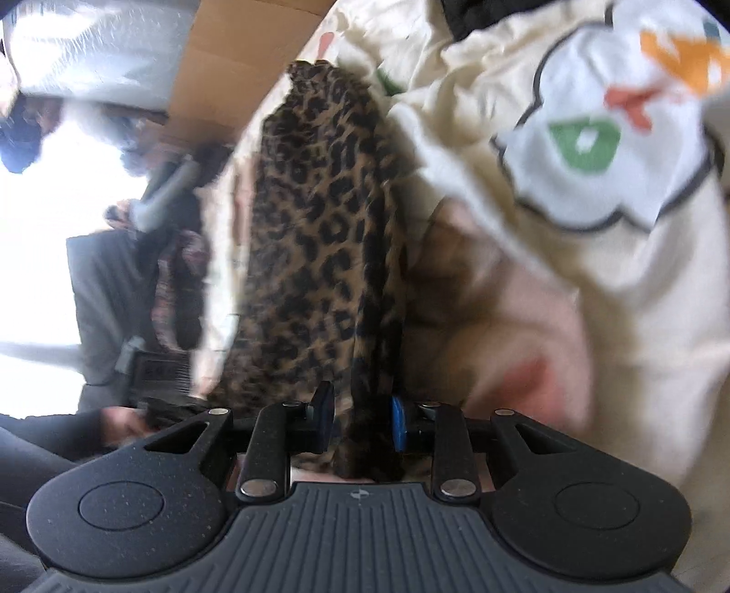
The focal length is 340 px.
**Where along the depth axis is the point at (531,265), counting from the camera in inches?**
Depth: 4.1 inches.

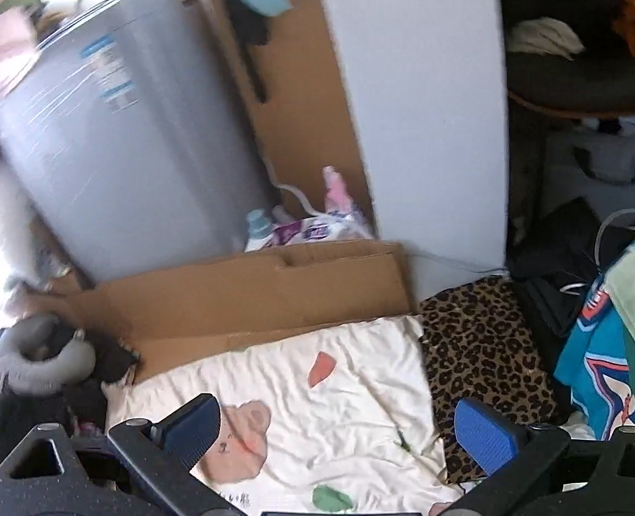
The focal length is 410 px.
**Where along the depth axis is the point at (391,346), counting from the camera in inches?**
Depth: 30.3 inches.

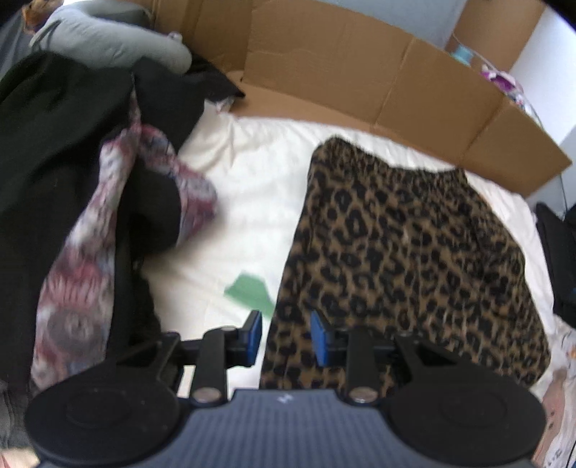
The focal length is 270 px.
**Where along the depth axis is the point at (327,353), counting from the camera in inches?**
Depth: 3.7 inches.

